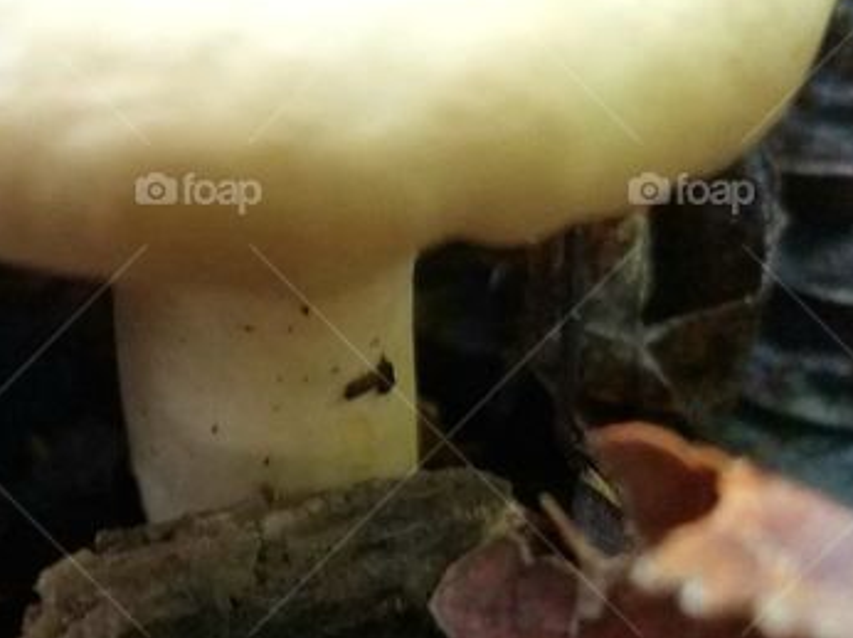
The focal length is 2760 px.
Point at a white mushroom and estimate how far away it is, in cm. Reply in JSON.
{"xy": [250, 38], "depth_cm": 10.0}
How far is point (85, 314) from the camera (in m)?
0.140
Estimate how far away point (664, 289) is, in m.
0.140
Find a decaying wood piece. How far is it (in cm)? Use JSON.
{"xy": [223, 629], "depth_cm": 11.9}
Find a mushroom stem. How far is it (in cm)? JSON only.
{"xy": [267, 387], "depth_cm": 12.4}
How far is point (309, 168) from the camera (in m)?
0.102
